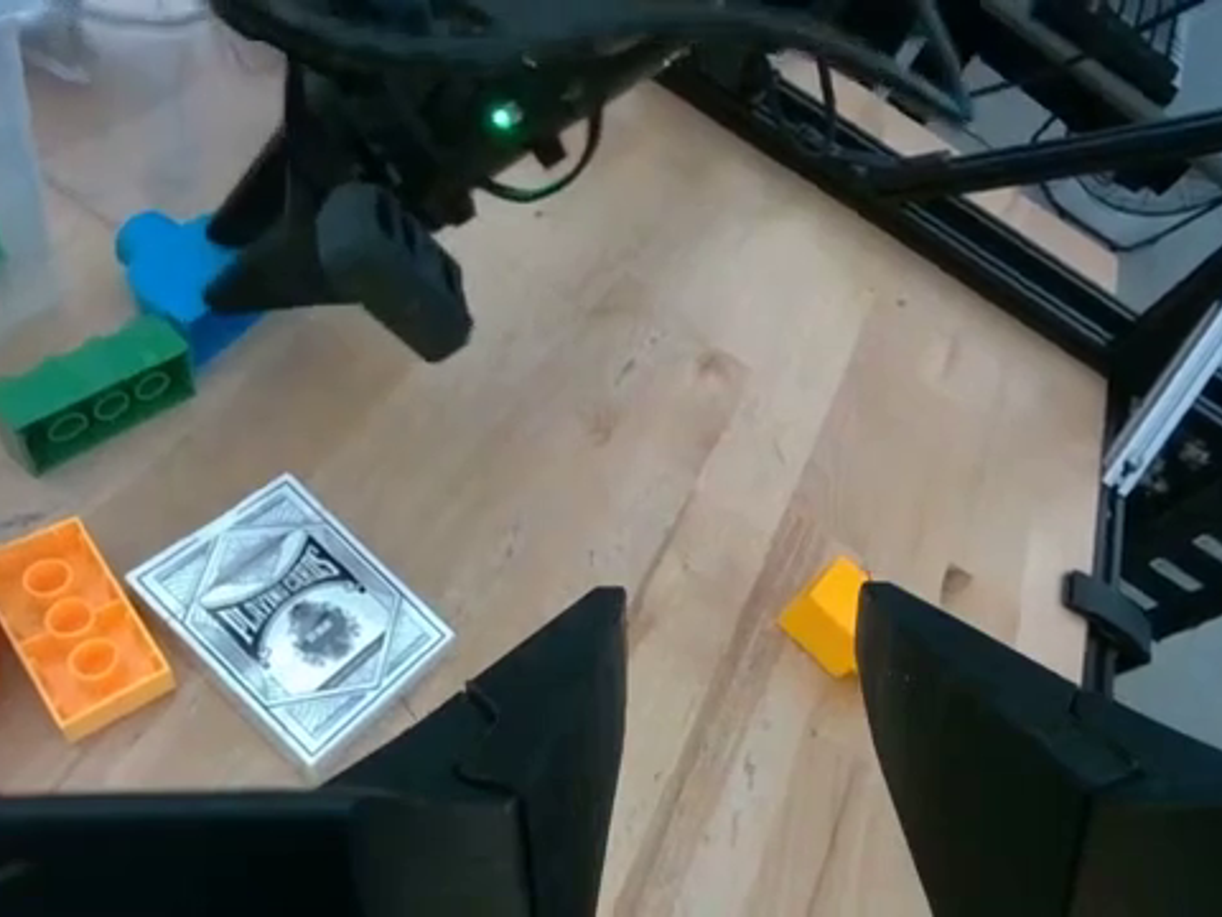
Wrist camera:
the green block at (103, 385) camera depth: 290 millimetres
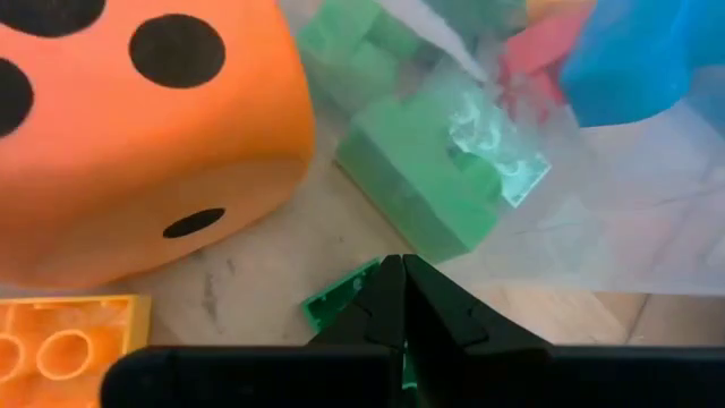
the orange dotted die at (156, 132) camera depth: 66 millimetres
